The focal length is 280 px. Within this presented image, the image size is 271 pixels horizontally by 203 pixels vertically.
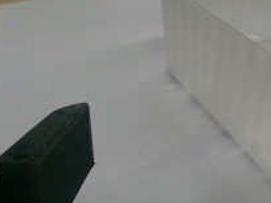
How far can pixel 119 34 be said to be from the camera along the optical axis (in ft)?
1.121

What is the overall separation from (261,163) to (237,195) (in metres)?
0.029

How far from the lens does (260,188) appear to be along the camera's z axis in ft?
0.615

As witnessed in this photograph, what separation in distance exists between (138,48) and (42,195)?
0.263 metres

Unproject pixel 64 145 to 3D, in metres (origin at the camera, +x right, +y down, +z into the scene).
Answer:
(-0.019, 0.012, 0.080)

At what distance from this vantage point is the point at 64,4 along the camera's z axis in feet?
1.312

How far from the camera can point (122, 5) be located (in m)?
0.395

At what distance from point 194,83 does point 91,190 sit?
11.9 centimetres

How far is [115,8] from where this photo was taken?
0.389 m

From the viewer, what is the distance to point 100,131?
0.235 meters

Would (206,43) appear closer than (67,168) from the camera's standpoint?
No

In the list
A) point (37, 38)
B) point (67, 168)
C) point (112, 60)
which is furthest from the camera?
point (37, 38)

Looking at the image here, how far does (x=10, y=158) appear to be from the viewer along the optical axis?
2.68 inches

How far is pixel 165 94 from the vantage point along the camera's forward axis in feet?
0.863

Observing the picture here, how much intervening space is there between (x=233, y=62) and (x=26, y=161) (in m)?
0.147

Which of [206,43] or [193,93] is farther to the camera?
[193,93]

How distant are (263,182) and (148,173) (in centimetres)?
8.2

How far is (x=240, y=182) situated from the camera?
0.192 meters

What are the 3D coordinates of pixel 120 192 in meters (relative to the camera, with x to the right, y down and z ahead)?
(-0.010, 0.062, 0.195)

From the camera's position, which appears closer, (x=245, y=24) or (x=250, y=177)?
(x=250, y=177)

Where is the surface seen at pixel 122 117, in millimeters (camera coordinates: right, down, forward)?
(-11, 14, 245)

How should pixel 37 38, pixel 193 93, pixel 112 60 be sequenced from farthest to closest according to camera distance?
pixel 37 38
pixel 112 60
pixel 193 93

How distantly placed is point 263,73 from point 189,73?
0.306 ft
